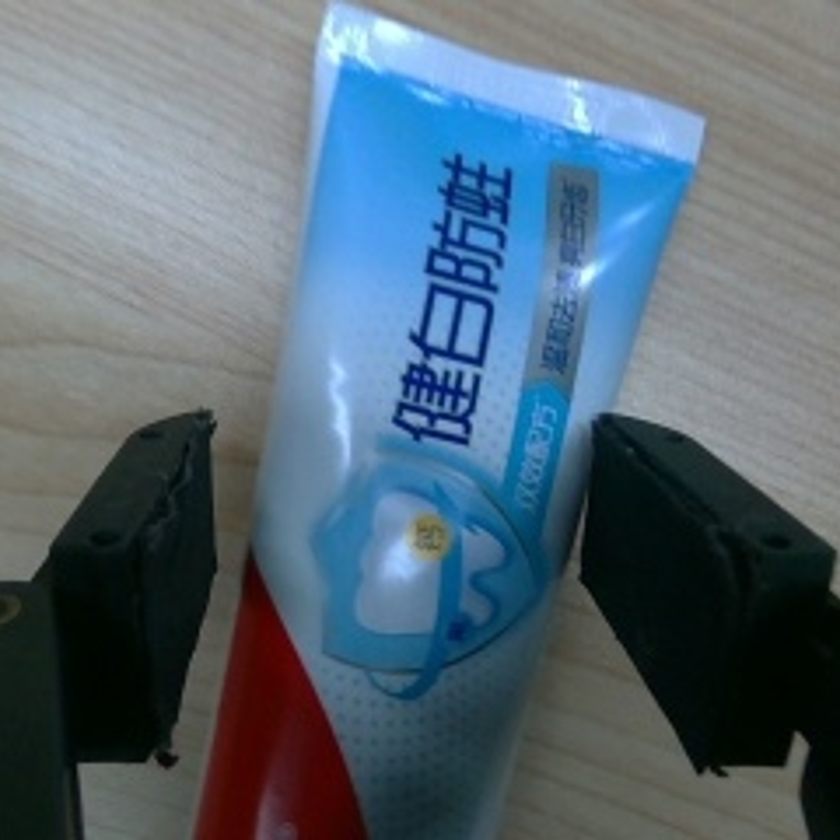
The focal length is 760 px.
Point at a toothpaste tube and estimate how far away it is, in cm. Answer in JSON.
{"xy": [502, 173], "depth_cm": 10.5}
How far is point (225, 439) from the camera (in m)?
0.119
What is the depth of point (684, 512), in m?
0.074
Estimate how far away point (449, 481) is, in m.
0.091
